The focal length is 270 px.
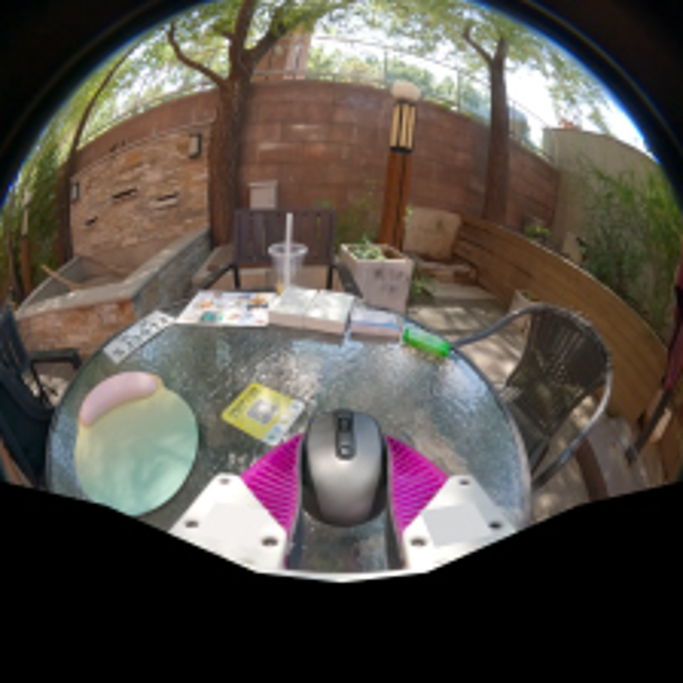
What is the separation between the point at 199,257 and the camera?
2479 millimetres

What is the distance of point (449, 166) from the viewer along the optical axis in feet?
9.595

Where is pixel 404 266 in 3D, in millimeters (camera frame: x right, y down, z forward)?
(432, -513, 1776)

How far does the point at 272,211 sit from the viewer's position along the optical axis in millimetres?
1091

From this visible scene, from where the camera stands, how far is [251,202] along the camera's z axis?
276.1 cm

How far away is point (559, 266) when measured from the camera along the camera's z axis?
70.15 inches

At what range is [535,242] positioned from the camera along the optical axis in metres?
2.083

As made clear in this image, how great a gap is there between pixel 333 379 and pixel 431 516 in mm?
337

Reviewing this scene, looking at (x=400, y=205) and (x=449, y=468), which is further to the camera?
(x=400, y=205)

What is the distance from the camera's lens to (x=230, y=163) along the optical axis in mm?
2308

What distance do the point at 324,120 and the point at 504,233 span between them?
8.356 feet

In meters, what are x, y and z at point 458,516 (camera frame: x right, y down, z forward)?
(0.039, 0.058, 0.067)

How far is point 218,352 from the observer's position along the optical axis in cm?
43.0

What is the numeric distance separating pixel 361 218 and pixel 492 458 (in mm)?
3336

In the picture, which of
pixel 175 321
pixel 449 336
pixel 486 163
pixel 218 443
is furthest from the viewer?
pixel 486 163

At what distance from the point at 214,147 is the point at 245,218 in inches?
82.70

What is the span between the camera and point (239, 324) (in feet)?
1.647

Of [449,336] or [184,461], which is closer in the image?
[184,461]

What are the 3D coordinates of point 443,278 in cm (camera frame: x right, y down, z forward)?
(124.6, -75.5, 305.0)

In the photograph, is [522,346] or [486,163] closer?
[522,346]

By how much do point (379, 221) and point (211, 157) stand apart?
2301 millimetres

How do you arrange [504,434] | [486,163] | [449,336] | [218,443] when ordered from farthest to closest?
[486,163], [449,336], [504,434], [218,443]

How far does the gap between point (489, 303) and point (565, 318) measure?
218.3cm
